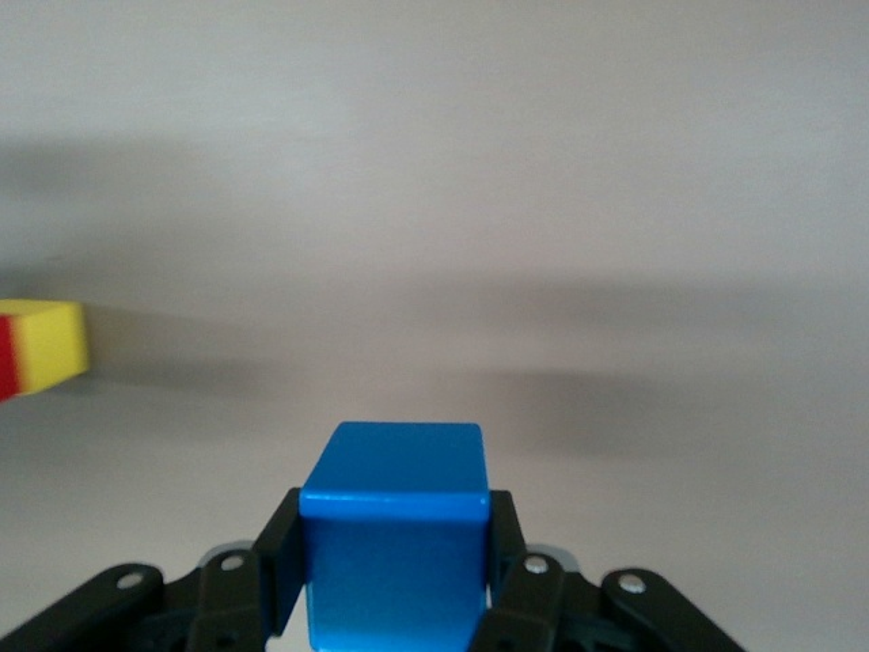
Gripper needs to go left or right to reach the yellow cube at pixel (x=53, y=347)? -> Looks like left.
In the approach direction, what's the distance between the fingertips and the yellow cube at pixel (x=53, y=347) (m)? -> 0.176 metres or so.
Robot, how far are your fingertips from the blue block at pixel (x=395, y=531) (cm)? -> Looks like 2.7 centimetres.
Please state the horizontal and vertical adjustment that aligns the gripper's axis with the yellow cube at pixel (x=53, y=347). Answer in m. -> Go 0.234 metres to the left and 0.028 metres up.
